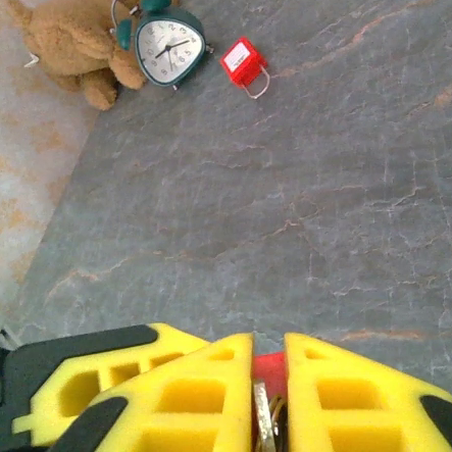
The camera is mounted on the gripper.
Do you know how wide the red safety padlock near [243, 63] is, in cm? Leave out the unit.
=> 3.9
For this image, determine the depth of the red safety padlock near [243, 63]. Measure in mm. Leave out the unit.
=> 412
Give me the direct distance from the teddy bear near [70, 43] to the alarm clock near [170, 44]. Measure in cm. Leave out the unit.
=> 15.5
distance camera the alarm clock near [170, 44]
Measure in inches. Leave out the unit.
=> 18.5
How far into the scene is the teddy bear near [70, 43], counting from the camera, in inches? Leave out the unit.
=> 20.5
